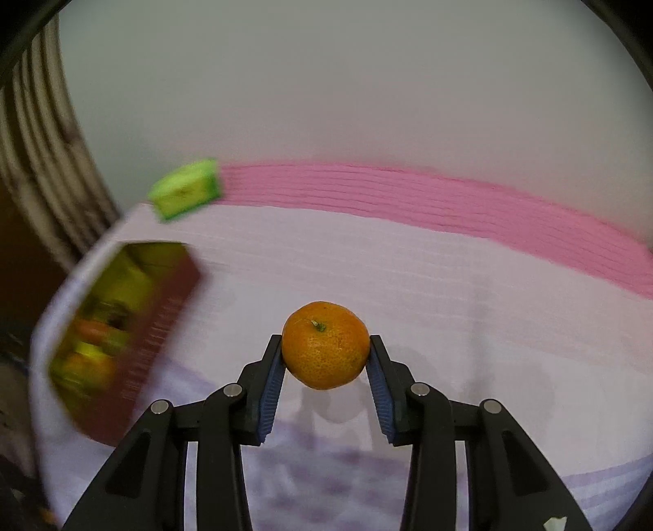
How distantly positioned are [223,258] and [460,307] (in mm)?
272

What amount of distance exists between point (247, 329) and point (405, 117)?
0.370 m

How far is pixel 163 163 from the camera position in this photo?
57.7cm

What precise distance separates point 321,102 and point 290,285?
1.041 feet

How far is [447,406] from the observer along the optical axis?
2.58 inches

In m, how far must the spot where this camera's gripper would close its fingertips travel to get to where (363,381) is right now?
0.070

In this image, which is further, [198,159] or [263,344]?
[198,159]

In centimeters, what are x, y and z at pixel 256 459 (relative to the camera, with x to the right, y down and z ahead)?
(-5.0, 13.3, 14.4)

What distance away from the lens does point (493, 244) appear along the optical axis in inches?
9.78

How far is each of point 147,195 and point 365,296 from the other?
35.78 inches

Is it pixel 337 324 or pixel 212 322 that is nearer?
pixel 337 324

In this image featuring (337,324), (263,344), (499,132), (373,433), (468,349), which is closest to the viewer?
(337,324)

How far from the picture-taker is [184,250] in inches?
9.55

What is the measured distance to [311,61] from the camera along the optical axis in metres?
0.294

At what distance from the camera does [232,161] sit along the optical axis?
1.656 feet

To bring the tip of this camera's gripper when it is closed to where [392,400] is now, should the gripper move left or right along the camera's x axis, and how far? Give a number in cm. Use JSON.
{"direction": "right", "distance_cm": 2.1}

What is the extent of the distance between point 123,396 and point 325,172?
42.9cm

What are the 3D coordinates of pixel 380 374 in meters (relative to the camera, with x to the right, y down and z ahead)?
(0.021, 0.037, 0.089)

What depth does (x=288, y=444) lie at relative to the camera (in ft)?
0.496

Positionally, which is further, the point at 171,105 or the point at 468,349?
the point at 171,105

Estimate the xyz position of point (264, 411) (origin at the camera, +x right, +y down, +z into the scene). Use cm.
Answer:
(-2.0, 4.4, 7.4)

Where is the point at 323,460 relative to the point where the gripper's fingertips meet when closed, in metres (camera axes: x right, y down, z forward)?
(-0.002, 0.090, 0.012)

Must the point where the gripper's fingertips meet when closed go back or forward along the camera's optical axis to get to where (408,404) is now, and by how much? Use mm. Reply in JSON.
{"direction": "back", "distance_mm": 56}

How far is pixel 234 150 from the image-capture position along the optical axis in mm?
479

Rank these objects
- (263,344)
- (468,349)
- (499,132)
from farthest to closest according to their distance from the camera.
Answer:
(499,132) > (263,344) > (468,349)

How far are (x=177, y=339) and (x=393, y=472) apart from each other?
9.10 inches

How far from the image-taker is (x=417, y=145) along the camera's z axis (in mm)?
348
